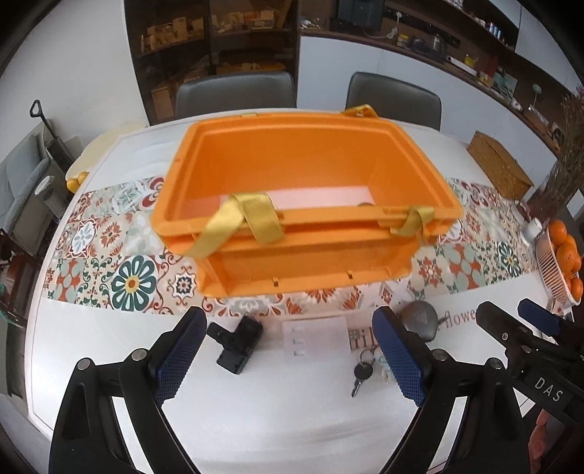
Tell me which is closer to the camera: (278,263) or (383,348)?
(383,348)

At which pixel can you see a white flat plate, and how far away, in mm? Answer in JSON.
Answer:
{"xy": [316, 339], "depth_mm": 235}

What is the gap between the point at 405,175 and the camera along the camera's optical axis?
0.839 ft

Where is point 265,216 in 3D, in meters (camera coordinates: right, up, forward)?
(-0.016, 0.021, 0.151)

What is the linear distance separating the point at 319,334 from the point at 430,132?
778 millimetres

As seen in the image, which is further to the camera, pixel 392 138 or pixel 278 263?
pixel 392 138

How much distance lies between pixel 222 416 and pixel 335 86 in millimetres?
1222

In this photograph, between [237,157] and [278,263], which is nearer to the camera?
[278,263]

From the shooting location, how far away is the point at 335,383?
8.72 inches

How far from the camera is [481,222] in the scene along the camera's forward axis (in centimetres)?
37.4

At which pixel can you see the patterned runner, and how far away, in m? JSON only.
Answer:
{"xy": [110, 255], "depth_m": 0.298}

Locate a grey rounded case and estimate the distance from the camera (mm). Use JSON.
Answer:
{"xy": [420, 321], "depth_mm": 234}

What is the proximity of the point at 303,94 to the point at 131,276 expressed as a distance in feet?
3.43

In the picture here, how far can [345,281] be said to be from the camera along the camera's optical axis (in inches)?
10.84

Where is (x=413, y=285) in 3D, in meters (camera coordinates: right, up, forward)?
(0.182, -0.055, 0.291)

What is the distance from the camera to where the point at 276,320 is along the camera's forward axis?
262mm

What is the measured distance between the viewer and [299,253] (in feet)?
0.74

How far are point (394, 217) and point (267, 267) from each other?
14.1 centimetres

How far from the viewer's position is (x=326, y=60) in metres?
0.75

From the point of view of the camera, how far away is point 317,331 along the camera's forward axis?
0.789ft
